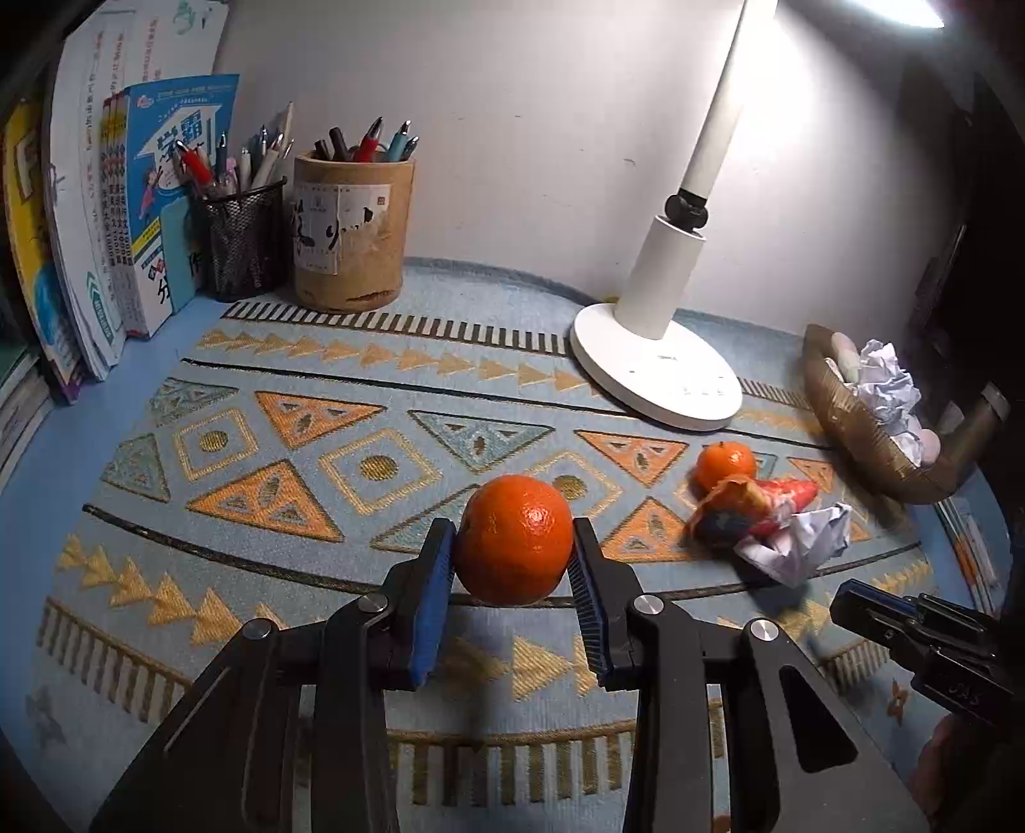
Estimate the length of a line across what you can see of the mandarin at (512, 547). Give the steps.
Physical size ≈ 3.8 cm
Edges: (496, 606), (533, 478)
Apparent size = sqrt((533 - 496)^2 + (606 - 478)^2) = 133 px
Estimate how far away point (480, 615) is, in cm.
15.0
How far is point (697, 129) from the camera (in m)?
0.251
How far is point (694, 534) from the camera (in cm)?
19.6
